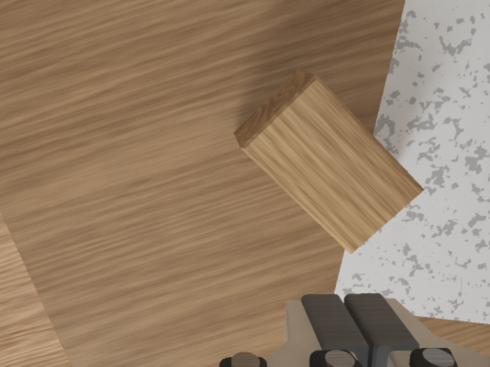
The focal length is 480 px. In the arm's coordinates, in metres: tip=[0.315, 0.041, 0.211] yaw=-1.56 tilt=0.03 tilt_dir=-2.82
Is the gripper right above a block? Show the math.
Block: pixel (327, 160)
Where the gripper would land: (252, 159)
Offset right in the image ≈ 0.026 m
Offset up in the image ≈ 0.009 m
Image right, in the arm's axes = (cos(yaw), sin(yaw)) = (cos(-1.56), sin(-1.56)) = (0.011, -1.000)
Image up, in the arm's axes = (-sin(yaw), cos(yaw)) = (1.000, 0.011)
Move = offset right × image right + offset up × image up = 0.026 × (0.011, -1.000) + 0.009 × (1.000, 0.011) = (0.009, -0.026) m
New position = tip + move = (0.315, 0.041) + (0.009, -0.026) = (0.324, 0.015) m
Length of the move = √(0.009² + (-0.026)²) = 0.028 m
Lined up (within 0.02 m)? 0.028 ≥ 0.02, so no
